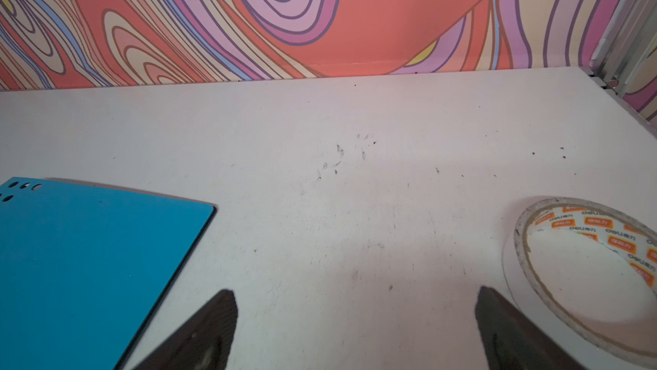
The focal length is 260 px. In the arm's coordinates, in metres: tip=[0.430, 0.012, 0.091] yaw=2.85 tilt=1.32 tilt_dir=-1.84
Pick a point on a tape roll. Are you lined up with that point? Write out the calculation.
Tape roll: pixel (573, 219)
Going straight down, the gripper lands at: (365, 364)
Offset right in the picture ≈ 0.148 m
Offset up in the picture ≈ 0.067 m
Picture right, in the arm's axes = (cos(yaw), sin(yaw)) = (cos(2.85), sin(2.85)) = (-0.958, 0.287)
Picture up, in the arm's axes = (-sin(yaw), cos(yaw)) = (-0.287, -0.958)
Move = offset right × picture right + offset up × picture up = 0.148 × (-0.958, 0.287) + 0.067 × (-0.287, -0.958) = (-0.161, -0.022) m
Goal = tip + move = (0.430, 0.012) + (-0.161, -0.022) = (0.269, -0.010) m
Length of the move = √((-0.161)² + (-0.022)²) = 0.162 m
Lined up (within 0.02 m)? 0.162 ≥ 0.02, so no
